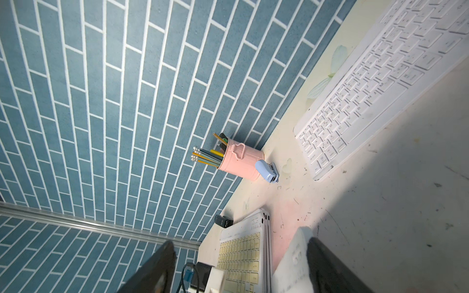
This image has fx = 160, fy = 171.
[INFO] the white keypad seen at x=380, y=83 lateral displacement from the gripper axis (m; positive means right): 0.19
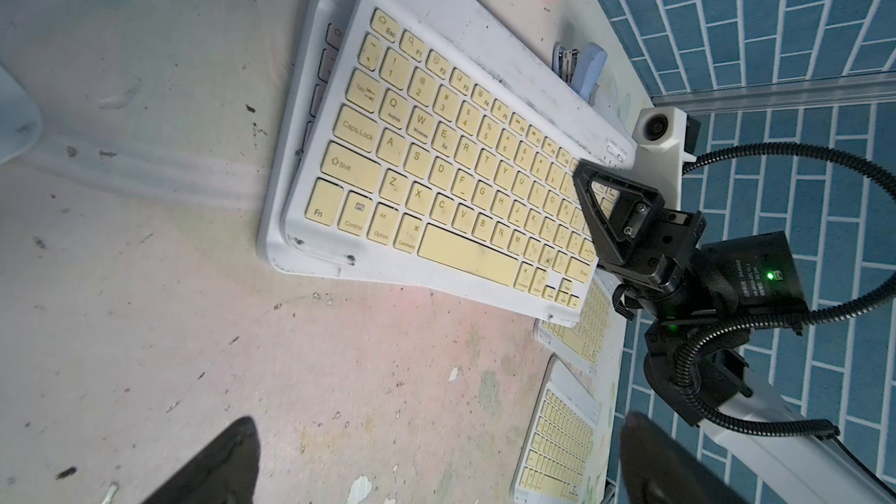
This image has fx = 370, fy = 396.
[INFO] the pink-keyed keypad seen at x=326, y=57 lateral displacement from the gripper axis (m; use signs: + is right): -0.05
